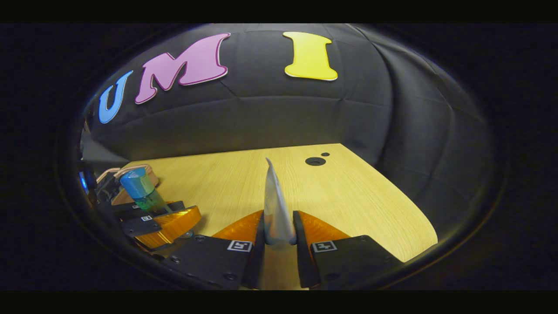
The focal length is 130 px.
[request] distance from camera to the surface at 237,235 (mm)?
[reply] I'd estimate 85 mm.
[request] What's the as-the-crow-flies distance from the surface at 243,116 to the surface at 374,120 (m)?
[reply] 0.514 m
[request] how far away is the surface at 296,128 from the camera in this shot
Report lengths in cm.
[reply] The surface at 296,128 sits about 41.5 cm away.
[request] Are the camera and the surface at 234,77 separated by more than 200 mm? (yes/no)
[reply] yes
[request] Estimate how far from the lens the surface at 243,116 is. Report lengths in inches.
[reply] Somewhere near 14.2 in.
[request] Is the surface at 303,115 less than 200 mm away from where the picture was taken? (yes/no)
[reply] no
